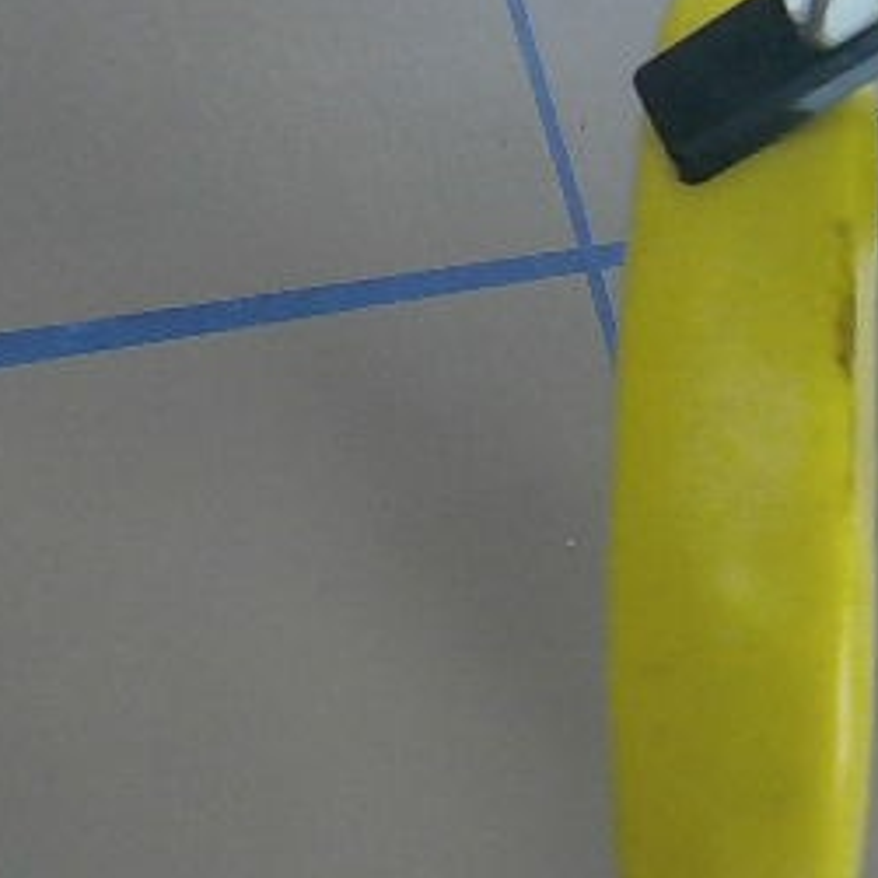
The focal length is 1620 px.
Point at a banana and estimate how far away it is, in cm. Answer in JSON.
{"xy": [788, 260], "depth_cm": 25.2}
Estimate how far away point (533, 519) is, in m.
0.617
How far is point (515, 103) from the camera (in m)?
0.666
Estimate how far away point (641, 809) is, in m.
0.269
